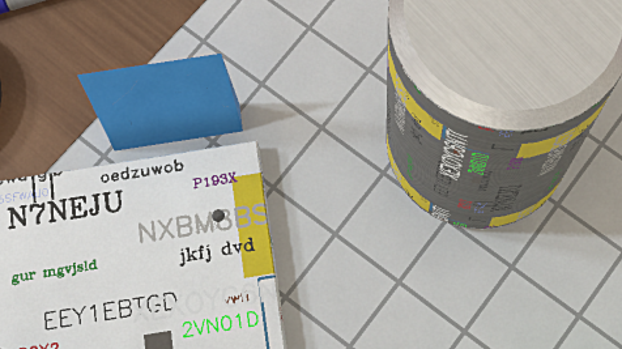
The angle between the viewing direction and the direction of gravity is 16°.
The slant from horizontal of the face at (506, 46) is 0°.
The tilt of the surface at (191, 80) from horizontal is 78°.
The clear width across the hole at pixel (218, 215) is 0.5 cm.
